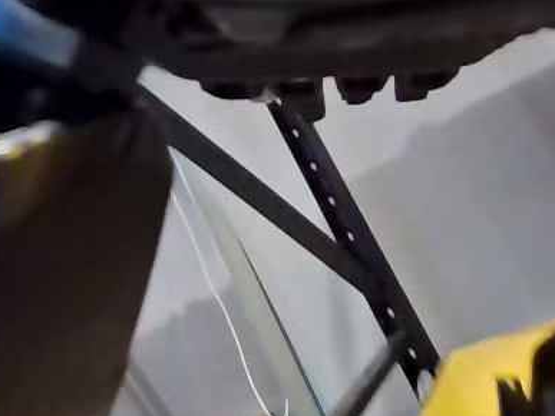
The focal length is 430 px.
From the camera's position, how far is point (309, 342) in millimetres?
1077

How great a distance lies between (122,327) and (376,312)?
58.3 centimetres

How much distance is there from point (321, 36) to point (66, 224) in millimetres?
41

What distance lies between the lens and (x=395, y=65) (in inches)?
2.64

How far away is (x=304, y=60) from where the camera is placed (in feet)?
0.209

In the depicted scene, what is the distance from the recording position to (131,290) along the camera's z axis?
70mm

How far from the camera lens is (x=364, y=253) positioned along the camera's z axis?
625mm

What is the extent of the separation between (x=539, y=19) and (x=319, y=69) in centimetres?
3.1

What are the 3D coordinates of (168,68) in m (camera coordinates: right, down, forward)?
(-0.016, -0.021, 0.064)

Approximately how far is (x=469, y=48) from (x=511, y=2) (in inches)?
0.42

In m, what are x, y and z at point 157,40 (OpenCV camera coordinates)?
(-0.017, -0.023, 0.058)

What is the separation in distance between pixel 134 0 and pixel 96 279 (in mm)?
37

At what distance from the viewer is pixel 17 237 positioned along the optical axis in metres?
0.049

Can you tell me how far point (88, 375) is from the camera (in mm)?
68

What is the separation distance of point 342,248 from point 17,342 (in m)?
0.574

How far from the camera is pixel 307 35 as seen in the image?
57 millimetres

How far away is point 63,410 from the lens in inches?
2.61

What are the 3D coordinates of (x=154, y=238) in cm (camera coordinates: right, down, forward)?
(-2.0, 0.5, 7.2)
